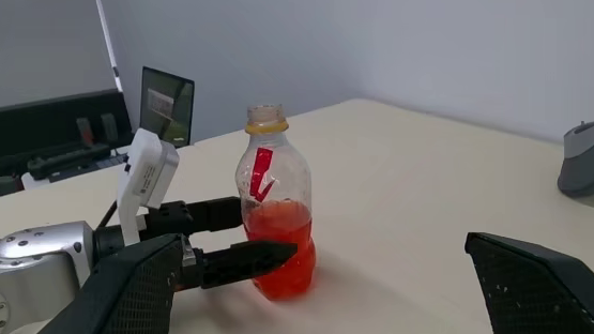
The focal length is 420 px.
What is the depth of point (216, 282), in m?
0.30
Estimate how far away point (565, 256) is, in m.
0.08
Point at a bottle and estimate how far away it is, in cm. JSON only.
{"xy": [273, 207], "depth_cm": 30.6}
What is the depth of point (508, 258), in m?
0.08
